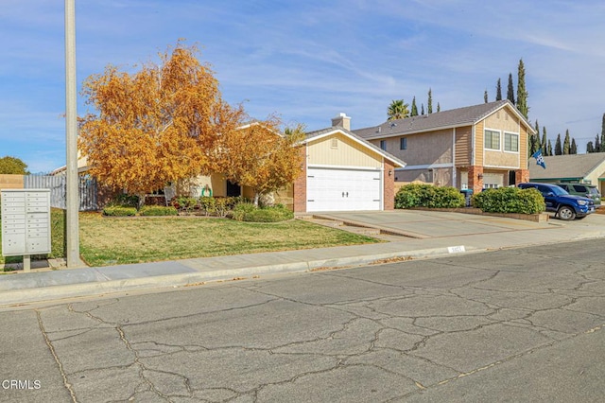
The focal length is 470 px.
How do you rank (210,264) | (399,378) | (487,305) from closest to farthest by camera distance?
1. (399,378)
2. (487,305)
3. (210,264)

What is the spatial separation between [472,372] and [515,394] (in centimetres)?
53

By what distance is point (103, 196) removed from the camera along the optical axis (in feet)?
77.3

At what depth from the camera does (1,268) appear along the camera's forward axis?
32.0ft

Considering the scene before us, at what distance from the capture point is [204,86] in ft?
69.1

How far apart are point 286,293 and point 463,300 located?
2.89 m

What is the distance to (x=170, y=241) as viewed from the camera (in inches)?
535

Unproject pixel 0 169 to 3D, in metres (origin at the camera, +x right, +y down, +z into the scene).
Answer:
(-19.26, -2.02, 29.73)

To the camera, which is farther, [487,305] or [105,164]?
[105,164]

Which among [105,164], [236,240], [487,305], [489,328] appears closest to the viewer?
[489,328]

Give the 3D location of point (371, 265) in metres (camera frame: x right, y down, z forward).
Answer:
(1.69, 1.57, 11.48)

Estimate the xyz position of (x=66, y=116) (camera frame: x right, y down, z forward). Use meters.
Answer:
(-4.86, -1.74, 9.62)

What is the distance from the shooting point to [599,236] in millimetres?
18703

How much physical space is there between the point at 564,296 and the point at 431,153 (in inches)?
1120

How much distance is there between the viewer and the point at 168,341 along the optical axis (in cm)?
537

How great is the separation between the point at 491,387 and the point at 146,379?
308cm

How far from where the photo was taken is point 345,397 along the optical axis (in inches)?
153

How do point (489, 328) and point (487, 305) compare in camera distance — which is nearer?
point (489, 328)

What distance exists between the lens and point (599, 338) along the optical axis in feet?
17.8

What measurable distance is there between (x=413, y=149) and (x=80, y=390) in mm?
34350

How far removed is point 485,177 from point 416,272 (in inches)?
1070

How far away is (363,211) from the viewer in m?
26.2
